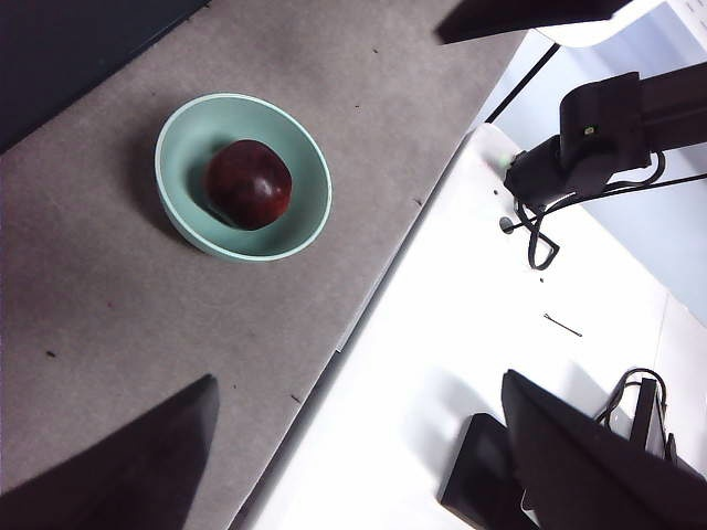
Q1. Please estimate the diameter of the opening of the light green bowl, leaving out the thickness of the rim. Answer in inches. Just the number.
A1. 4.4

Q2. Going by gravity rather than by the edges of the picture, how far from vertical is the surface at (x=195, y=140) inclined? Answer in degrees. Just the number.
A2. 29

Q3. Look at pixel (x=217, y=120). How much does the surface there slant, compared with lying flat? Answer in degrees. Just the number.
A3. 68

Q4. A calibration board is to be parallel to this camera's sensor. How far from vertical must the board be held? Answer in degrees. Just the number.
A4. 57

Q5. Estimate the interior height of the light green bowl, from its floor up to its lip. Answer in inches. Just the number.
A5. 2.0

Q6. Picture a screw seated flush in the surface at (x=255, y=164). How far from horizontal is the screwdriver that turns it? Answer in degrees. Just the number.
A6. 83

